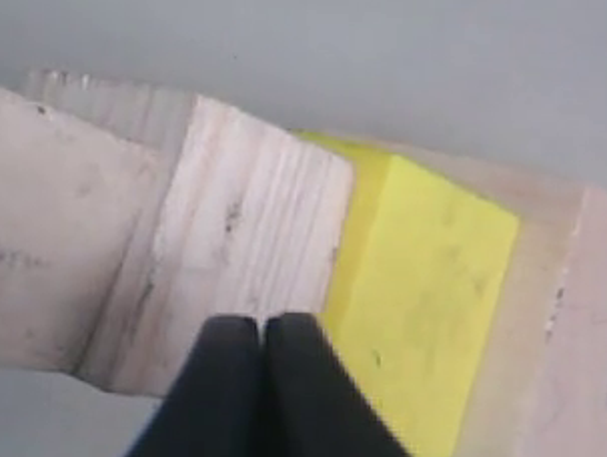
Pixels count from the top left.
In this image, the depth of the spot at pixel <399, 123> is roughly 0.354 m.
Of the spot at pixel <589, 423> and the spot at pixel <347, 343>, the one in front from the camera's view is the spot at pixel <347, 343>.
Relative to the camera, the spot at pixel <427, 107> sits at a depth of 0.348 m.
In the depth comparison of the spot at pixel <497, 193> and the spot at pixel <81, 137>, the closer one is the spot at pixel <81, 137>.
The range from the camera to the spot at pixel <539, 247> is 0.233 m.
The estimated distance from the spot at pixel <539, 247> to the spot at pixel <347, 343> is 0.063 m.
